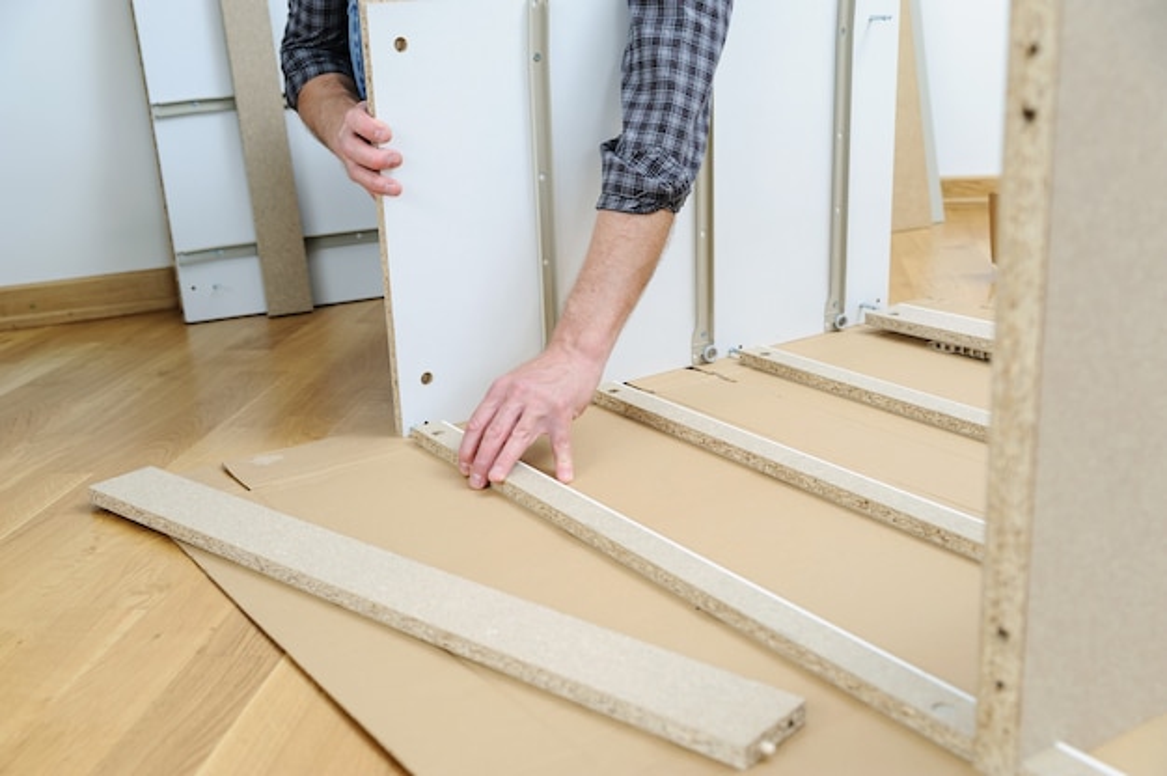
the flat pack furniture part @ column 472, row 620 depth value: 142cm
